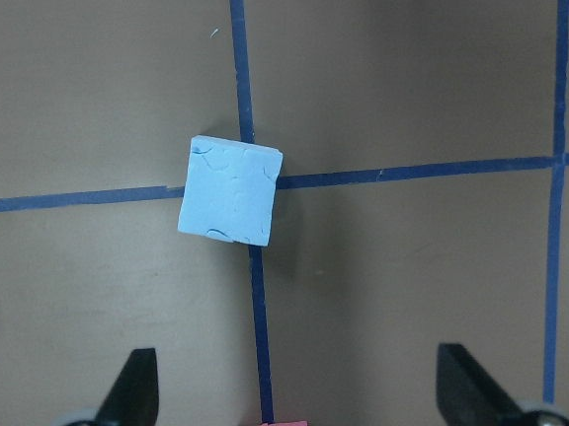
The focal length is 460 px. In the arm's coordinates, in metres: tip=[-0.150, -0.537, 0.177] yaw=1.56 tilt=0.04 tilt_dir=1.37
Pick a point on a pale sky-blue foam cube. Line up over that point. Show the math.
Pale sky-blue foam cube: pixel (230, 183)
Where the gripper would land: (266, 234)
Gap right in the image ≈ -0.025 m
Gap up in the image ≈ 0.047 m
Image right, in the arm's axes = (cos(yaw), sin(yaw)) = (cos(1.56), sin(1.56)) = (0.011, 1.000)
Image up, in the arm's axes = (-sin(yaw), cos(yaw)) = (-1.000, 0.011)
Move = gap right · image right + gap up · image up = -0.025 · (0.011, 1.000) + 0.047 · (-1.000, 0.011) = (-0.047, -0.024) m
Target = tip + move = (-0.150, -0.537) + (-0.047, -0.024) = (-0.197, -0.561) m
Distance to move = √((-0.047)² + (-0.024)²) = 0.053 m
Lined up to begin with (within 0.02 m)? 0.053 ≥ 0.02, so no
